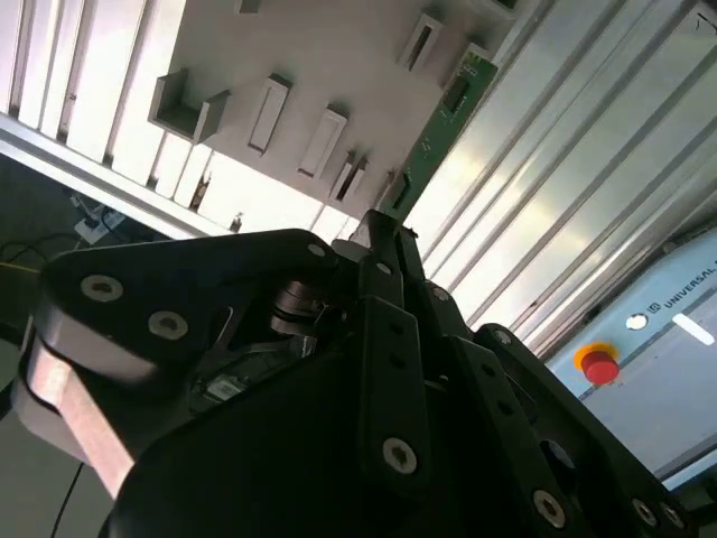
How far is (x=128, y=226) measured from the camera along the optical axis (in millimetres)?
1321

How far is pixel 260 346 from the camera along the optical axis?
106mm

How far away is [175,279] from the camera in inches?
3.34

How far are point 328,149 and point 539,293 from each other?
0.234 metres

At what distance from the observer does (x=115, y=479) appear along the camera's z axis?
0.219 feet

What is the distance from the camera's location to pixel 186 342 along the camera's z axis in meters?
0.074

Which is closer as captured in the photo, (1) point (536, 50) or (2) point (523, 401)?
(2) point (523, 401)

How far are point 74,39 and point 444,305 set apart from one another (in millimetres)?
360

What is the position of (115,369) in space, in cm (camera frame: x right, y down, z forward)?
(-3.8, 1.6, 7.0)

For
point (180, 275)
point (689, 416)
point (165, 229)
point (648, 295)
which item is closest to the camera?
point (180, 275)

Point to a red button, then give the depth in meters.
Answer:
(596, 363), 0.382 meters

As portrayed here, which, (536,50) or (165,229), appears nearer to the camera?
(536,50)

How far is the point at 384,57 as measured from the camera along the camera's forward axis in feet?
1.026

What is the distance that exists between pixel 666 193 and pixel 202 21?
0.378m

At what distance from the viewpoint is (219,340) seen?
0.318 ft

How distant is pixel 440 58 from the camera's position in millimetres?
311

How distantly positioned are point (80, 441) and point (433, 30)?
29.4cm

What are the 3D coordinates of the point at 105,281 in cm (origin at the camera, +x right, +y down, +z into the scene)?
(-4.4, 0.3, 7.6)
